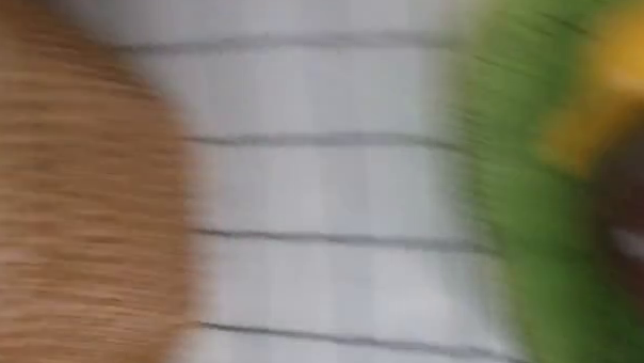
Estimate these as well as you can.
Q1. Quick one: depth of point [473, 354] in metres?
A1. 0.369

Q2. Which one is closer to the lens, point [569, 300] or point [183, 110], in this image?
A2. point [569, 300]

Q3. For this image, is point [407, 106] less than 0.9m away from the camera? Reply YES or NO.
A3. YES

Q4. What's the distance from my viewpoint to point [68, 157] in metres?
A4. 0.350

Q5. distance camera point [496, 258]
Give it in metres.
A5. 0.355

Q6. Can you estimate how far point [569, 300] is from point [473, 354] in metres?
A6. 0.053

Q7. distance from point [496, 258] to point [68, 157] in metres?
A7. 0.158

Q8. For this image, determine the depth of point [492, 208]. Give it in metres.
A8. 0.356

